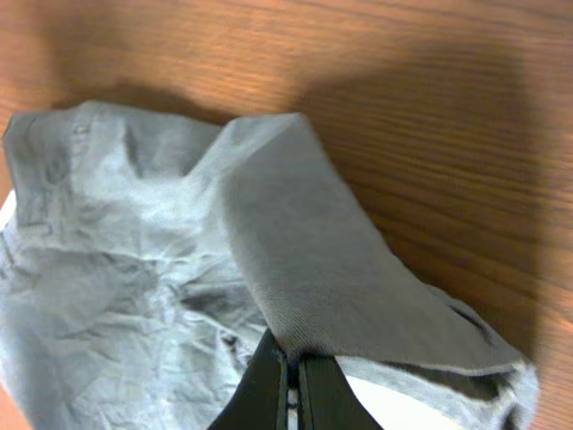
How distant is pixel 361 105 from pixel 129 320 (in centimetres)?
28.9

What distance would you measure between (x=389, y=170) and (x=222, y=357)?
0.702 ft

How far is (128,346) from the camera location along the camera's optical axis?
371 millimetres

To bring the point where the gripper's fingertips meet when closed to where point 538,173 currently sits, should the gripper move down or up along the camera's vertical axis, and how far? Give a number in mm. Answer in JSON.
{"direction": "up", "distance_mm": 62}

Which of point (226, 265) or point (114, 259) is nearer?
point (226, 265)

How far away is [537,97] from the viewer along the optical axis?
25.7 centimetres

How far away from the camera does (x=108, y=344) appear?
380 mm

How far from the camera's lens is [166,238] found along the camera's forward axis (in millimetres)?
355

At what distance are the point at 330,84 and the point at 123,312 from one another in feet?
0.933

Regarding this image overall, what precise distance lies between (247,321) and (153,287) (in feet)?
0.328

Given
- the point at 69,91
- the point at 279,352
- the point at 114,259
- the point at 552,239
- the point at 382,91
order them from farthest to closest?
the point at 69,91 > the point at 114,259 > the point at 382,91 > the point at 552,239 > the point at 279,352

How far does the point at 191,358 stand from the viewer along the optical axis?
0.350 metres

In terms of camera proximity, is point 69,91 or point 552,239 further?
point 69,91

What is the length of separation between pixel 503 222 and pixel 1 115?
550mm

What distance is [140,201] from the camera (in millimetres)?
355

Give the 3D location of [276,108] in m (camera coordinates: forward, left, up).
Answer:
(0.329, 0.009, 0.091)

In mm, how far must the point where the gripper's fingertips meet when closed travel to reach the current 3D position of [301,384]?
29

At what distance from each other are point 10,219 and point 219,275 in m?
0.289

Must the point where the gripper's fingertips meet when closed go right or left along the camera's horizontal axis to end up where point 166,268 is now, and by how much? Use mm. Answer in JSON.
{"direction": "left", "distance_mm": 111}

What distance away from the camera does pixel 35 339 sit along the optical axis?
1.359ft

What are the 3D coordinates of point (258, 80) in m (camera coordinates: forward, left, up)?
(0.335, 0.024, 0.116)

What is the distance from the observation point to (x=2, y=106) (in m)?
0.466

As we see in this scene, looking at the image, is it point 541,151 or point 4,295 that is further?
point 4,295

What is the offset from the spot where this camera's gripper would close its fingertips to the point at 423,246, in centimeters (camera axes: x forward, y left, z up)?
(19.1, -10.1, 1.1)

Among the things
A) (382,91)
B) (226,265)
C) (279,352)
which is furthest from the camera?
(226,265)

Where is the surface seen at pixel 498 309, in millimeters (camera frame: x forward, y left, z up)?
(268, -148, -66)

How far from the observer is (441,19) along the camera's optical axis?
27.8 centimetres
